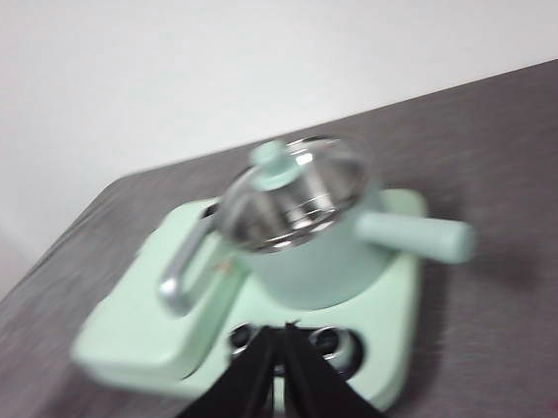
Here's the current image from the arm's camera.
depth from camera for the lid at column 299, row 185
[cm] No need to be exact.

41 cm from the camera.

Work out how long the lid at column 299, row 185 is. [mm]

Roughly 150 mm.

